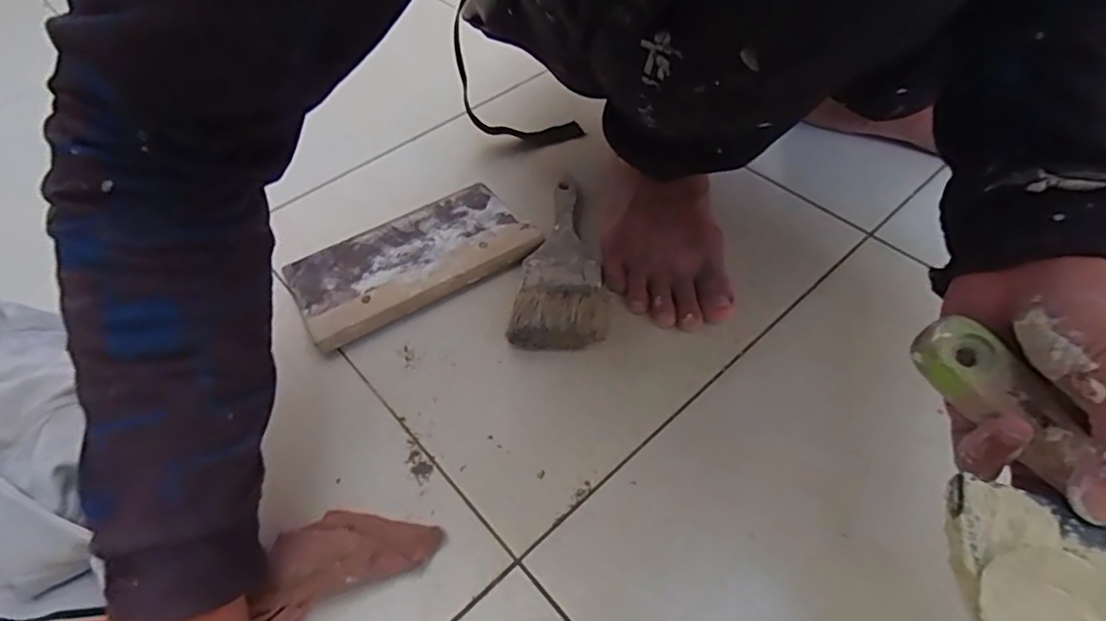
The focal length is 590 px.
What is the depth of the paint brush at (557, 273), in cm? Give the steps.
Edges: (571, 176), (528, 350)
Actual span parallel to the image plane ≈ 14.5 cm
Span in pixels = √((571 - 528)² + (350 - 176)²) = 179 px
Distance from the camera = focal length · actual span / span in pixels = 590 · 14.5 / 179 = 47.8 cm
